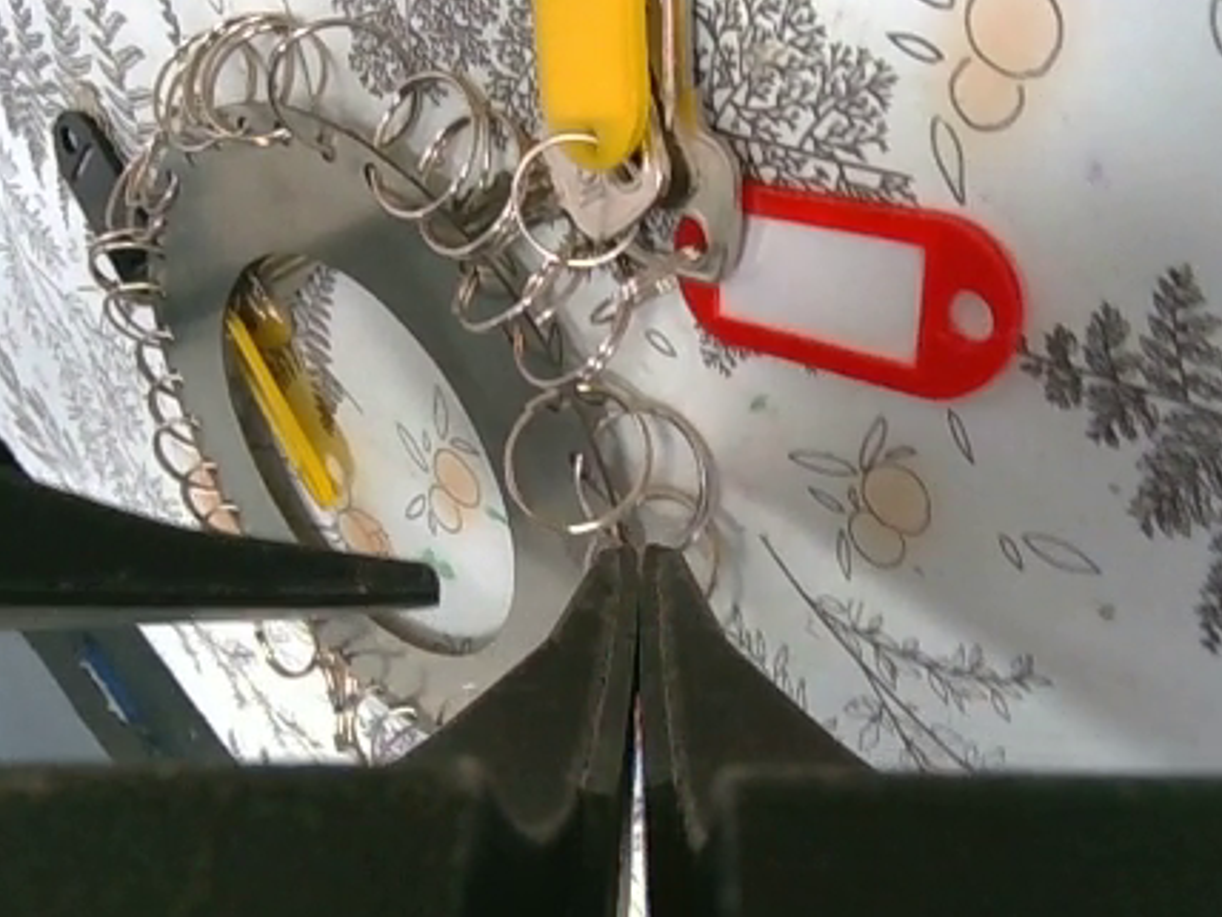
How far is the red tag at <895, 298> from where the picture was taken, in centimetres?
About 13.3cm.
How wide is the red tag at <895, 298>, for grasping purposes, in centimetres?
About 2.2cm.
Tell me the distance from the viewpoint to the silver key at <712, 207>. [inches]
About 5.6in.
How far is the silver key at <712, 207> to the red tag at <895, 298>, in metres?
About 0.027m.
